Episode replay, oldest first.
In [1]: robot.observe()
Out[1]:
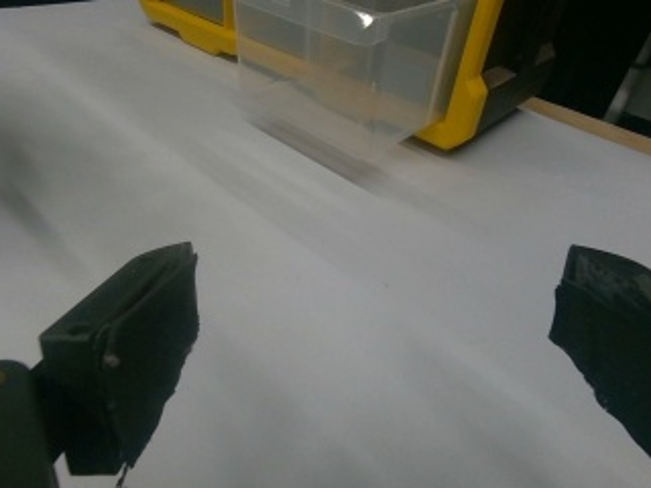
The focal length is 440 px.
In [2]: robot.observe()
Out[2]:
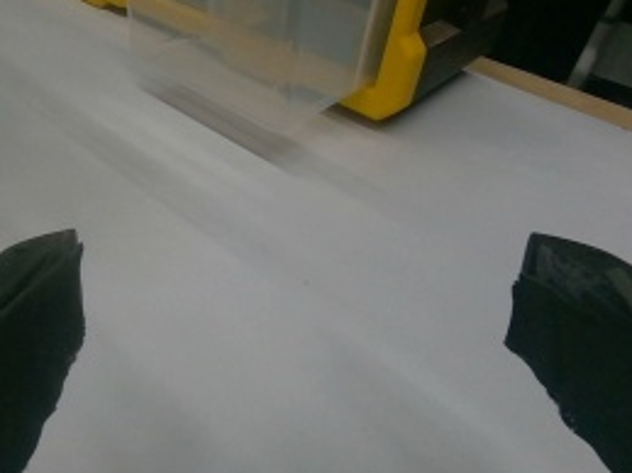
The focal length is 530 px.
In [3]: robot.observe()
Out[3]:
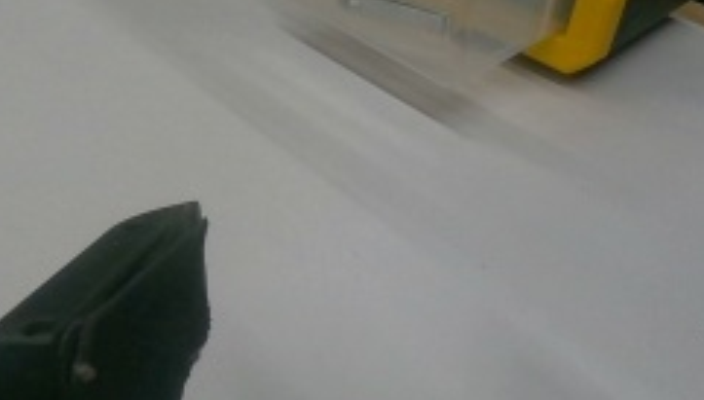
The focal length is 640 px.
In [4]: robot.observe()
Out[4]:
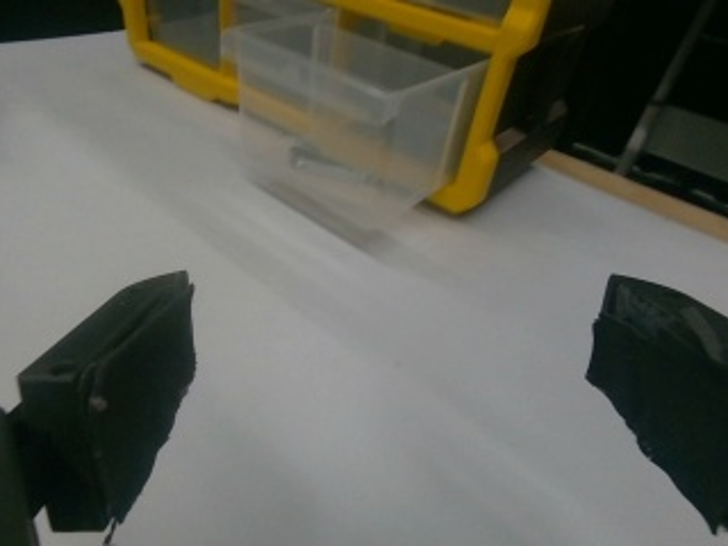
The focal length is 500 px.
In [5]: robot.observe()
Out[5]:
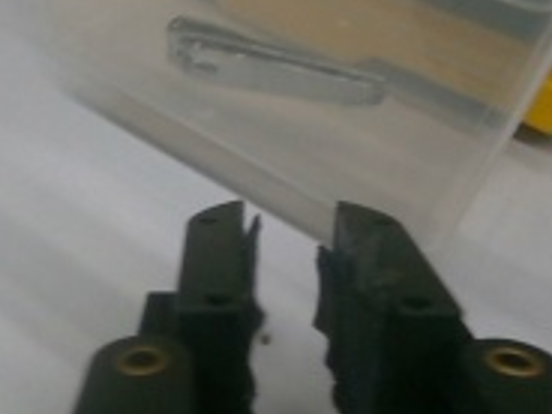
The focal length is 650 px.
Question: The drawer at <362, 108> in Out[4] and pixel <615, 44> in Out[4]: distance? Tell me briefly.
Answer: ~148.0 centimetres

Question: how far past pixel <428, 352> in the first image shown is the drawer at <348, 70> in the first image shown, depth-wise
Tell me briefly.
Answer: Close to 4.3 centimetres.

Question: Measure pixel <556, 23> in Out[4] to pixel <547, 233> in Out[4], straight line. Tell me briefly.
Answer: Looks like 13.1 centimetres.

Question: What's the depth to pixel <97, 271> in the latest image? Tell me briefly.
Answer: About 15.4 centimetres.

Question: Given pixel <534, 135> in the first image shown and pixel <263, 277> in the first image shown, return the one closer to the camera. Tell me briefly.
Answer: The nearer one is pixel <263, 277> in the first image shown.

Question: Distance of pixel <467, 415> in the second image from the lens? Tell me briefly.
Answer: The camera is 18.2 centimetres from pixel <467, 415> in the second image.

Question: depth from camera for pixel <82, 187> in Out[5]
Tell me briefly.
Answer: Pixel <82, 187> in Out[5] sits about 17.0 centimetres away.

